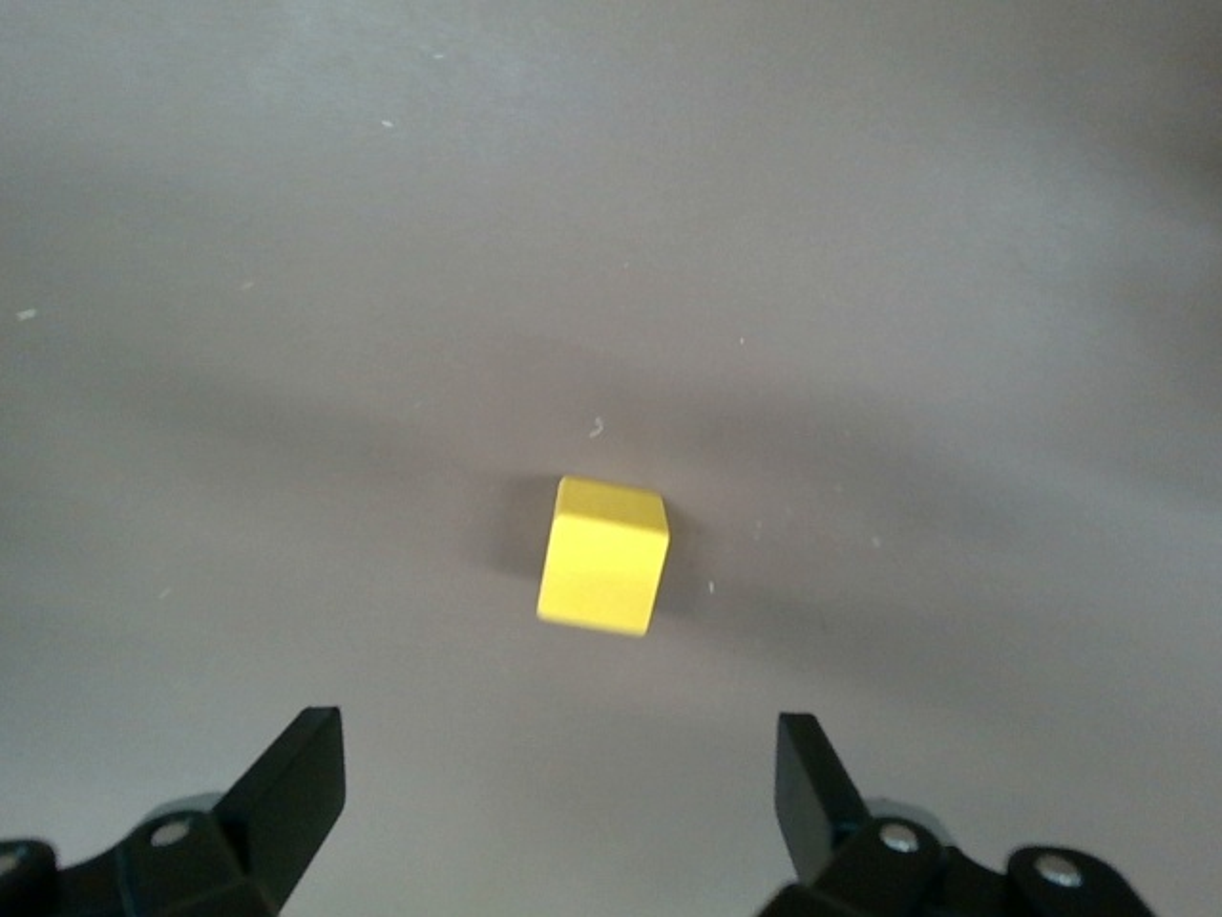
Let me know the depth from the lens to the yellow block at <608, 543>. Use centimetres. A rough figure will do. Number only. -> 31
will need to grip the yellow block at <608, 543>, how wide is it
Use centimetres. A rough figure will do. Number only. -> 5
